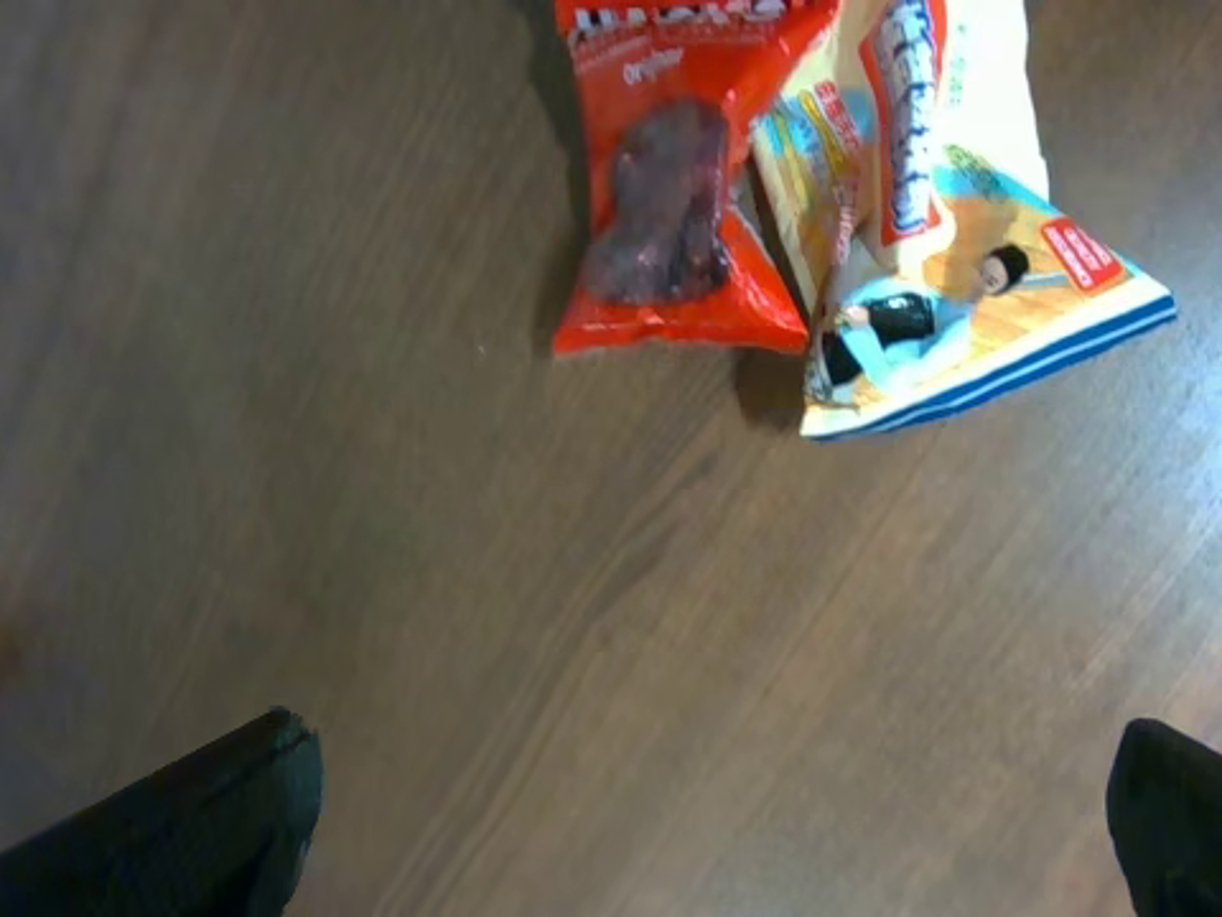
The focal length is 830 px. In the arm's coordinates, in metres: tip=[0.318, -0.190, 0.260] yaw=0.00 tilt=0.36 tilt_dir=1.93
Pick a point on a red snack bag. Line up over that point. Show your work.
Red snack bag: at (681, 64)
Spot straight below the gripper: (795, 481)
Gap right in the image ~ -0.041 m
Gap up in the image ~ 0.154 m
Image right, in the arm's axes = (cos(yaw), sin(yaw)) = (cos(0.00), sin(0.00)) = (1.000, 0.000)
Image up, in the arm's axes = (-sin(yaw), cos(yaw)) = (0.000, 1.000)
Move = gap right * image right + gap up * image up = -0.041 * (1.000, 0.000) + 0.154 * (0.000, 1.000) = (-0.041, 0.154) m
Target = tip + move = (0.318, -0.190) + (-0.041, 0.154) = (0.277, -0.036) m
Distance to move = sqrt((-0.041)**2 + 0.154**2) = 0.159 m
Lined up already (within 0.02 m)? 0.159 >= 0.02, so no
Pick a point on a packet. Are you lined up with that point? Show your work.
Packet: at (968, 294)
Spot straight below the gripper: (795, 481)
Gap right in the image ~ 0.061 m
Gap up in the image ~ 0.074 m
Image right, in the arm's axes = (cos(yaw), sin(yaw)) = (cos(0.00), sin(0.00)) = (1.000, 0.000)
Image up, in the arm's axes = (-sin(yaw), cos(yaw)) = (0.000, 1.000)
Move = gap right * image right + gap up * image up = 0.061 * (1.000, 0.000) + 0.074 * (0.000, 1.000) = (0.061, 0.074) m
Target = tip + move = (0.318, -0.190) + (0.061, 0.074) = (0.379, -0.116) m
Distance to move = sqrt(0.061**2 + 0.074**2) = 0.096 m
Lined up (within 0.02 m)? 0.096 >= 0.02, so no
